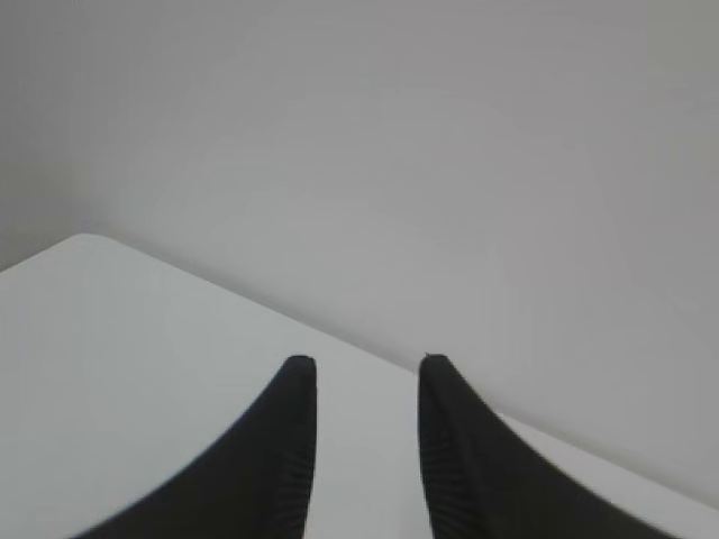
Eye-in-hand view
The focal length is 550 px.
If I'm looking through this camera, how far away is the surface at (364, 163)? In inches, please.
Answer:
about 20.5 in
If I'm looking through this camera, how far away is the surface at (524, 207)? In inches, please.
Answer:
about 20.4 in
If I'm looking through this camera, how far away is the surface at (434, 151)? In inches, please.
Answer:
about 19.8 in
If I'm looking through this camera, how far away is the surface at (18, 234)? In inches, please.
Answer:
about 23.7 in
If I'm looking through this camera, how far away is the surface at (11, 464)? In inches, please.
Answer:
about 12.4 in
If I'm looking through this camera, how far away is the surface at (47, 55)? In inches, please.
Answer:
about 19.8 in
